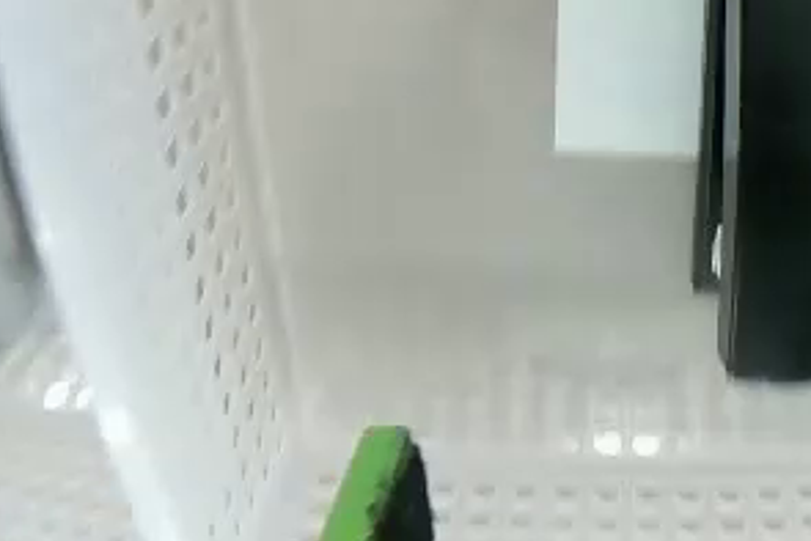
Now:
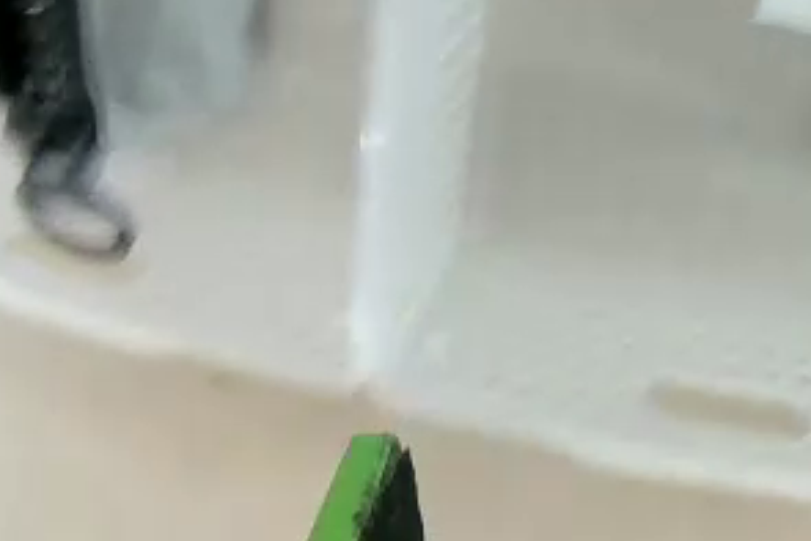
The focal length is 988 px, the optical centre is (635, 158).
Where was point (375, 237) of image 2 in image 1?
[154, 501]
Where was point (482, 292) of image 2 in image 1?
[332, 494]
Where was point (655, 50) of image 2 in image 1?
[451, 207]
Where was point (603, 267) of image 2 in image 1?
[465, 440]
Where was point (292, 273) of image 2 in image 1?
[132, 501]
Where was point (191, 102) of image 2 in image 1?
out of view
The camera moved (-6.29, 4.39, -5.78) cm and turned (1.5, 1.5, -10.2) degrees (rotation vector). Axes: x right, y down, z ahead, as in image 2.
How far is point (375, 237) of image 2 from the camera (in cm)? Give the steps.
In image 1: (154, 501)
Lens distortion: too large to triangulate
Depth ≈ 26.0 cm
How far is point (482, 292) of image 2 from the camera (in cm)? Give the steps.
In image 1: (332, 494)
Lens distortion: too large to triangulate
Depth ≈ 32.6 cm
